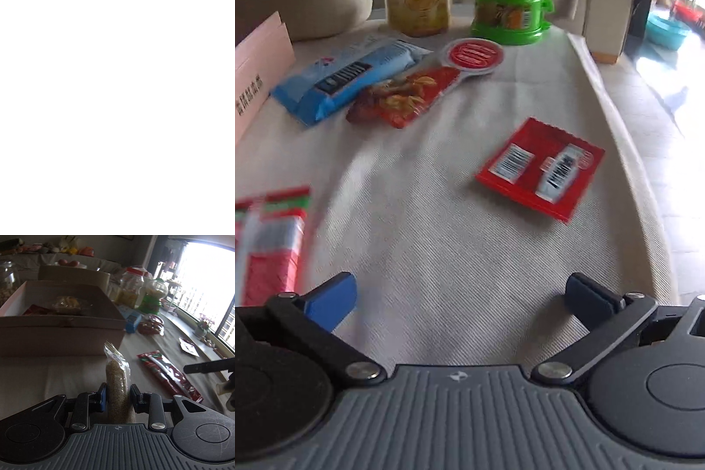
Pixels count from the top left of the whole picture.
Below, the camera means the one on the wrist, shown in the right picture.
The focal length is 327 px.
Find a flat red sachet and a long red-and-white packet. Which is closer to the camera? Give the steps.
Flat red sachet: at (542, 166), depth ≈ 19.8 cm
Long red-and-white packet: at (265, 244), depth ≈ 16.1 cm
Comparison: 16.1 < 19.8
Closer to the camera: long red-and-white packet
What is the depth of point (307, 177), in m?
0.202
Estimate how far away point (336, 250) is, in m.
0.165
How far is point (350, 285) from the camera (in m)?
0.130
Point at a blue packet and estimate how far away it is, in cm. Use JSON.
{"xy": [350, 74], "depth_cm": 25.9}
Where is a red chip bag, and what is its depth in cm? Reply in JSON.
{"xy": [411, 95], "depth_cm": 23.9}
